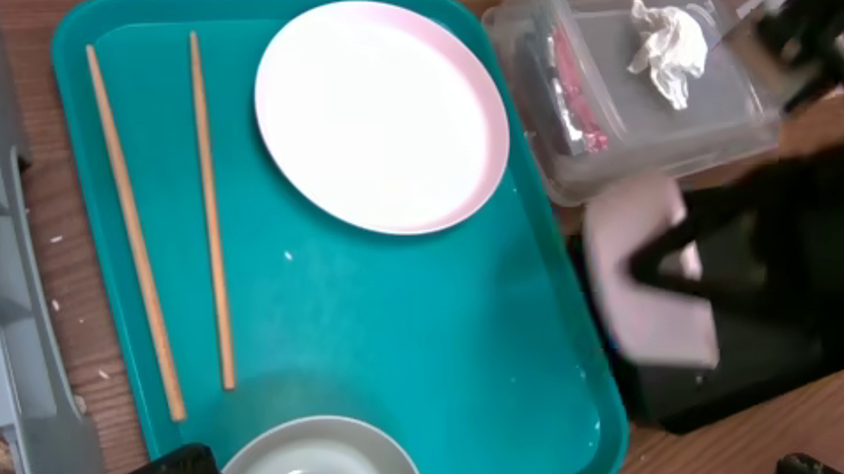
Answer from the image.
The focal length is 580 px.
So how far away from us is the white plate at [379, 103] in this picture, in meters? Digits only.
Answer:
0.430
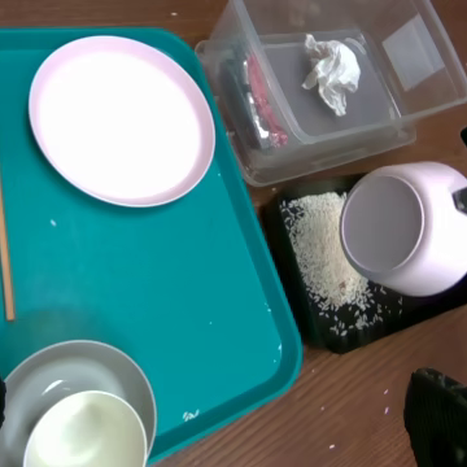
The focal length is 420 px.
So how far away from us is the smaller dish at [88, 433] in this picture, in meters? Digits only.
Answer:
0.302
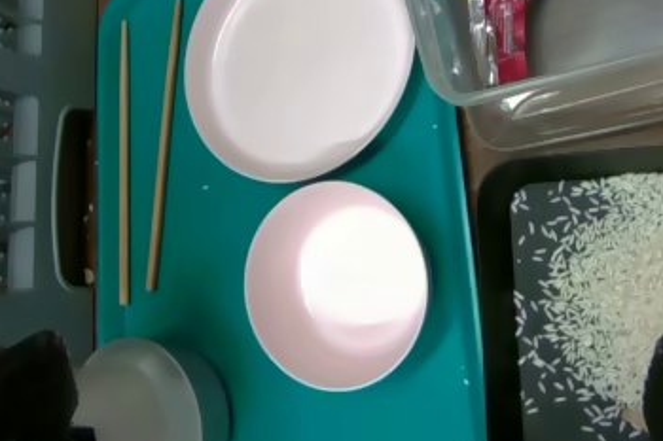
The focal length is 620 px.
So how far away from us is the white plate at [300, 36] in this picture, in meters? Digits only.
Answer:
0.448
